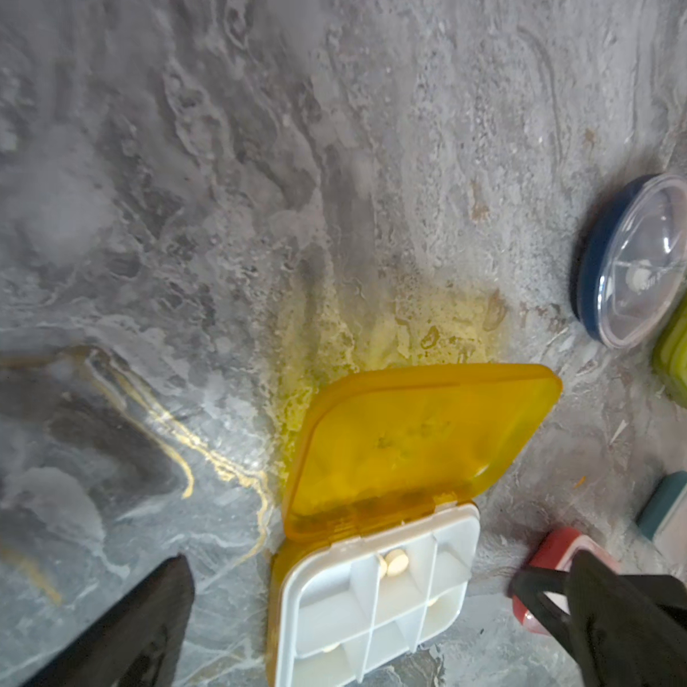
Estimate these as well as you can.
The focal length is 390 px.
The left-right offset of the lid at x=411, y=437 with respect to the end effector is 0.013 metres to the right.
